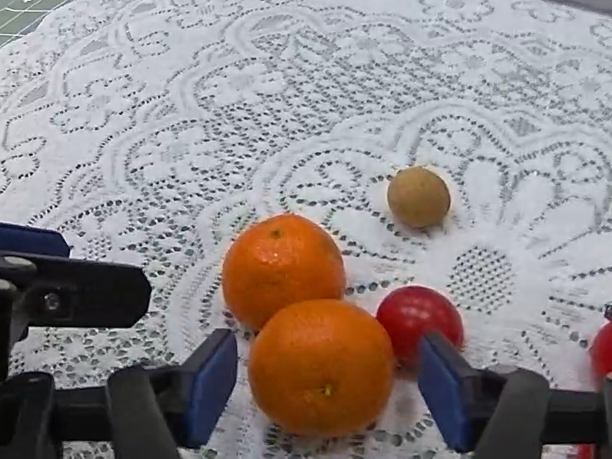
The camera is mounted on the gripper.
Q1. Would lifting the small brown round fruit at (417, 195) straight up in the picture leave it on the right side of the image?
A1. yes

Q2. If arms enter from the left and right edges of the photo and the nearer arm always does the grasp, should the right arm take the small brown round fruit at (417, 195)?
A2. yes

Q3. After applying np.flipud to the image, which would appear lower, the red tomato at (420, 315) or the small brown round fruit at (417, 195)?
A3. the small brown round fruit

